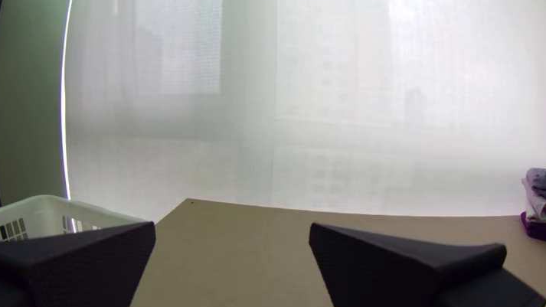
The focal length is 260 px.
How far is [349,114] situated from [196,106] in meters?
0.356

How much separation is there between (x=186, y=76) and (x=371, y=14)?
47.3 centimetres

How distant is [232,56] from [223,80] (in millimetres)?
59

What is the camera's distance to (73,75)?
58.7cm

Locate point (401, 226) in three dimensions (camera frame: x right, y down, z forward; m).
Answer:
(0.273, 0.146, 0.491)

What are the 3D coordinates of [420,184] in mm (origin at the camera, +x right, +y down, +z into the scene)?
(377, 72, 595)

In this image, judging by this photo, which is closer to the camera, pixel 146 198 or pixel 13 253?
pixel 13 253

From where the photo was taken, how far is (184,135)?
60.9cm

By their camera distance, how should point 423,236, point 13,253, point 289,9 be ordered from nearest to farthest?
1. point 13,253
2. point 423,236
3. point 289,9

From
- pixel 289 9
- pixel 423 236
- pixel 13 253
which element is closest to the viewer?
pixel 13 253

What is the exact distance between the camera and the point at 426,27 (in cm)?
54.0

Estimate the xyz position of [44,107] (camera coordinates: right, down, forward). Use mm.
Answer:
(-709, -158, 595)

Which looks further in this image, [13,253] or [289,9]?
[289,9]

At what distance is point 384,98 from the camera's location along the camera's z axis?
0.578m

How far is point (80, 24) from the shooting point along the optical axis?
22.03 inches

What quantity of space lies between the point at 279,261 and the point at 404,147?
0.424 metres

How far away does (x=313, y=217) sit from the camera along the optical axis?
0.522m

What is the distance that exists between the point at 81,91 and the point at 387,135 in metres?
0.824

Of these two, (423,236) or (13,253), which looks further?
(423,236)

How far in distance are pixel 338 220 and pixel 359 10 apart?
0.482 metres

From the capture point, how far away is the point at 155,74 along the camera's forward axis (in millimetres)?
585

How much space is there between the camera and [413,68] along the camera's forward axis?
0.561 metres

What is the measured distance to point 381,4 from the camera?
53.8cm
